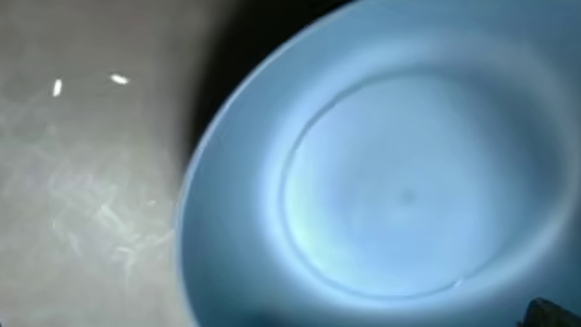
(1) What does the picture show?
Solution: It shows a slightly blurry, close view from above of an empty light blue bowl on a grayish-beige surface.
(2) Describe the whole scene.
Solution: A light blue bowl fills the right side of the view, seen from above, and it looks empty. It sits on a grayish-beige surface with pale scuff-like marks and a couple of bright glints, and there is a dark shadow along the bowl's upper left edge. A small part of something dark shows in the bottom right corner.
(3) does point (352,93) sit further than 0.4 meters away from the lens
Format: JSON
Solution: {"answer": false}
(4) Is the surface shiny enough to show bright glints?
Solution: Yes, the surface shows small bright glints of light.
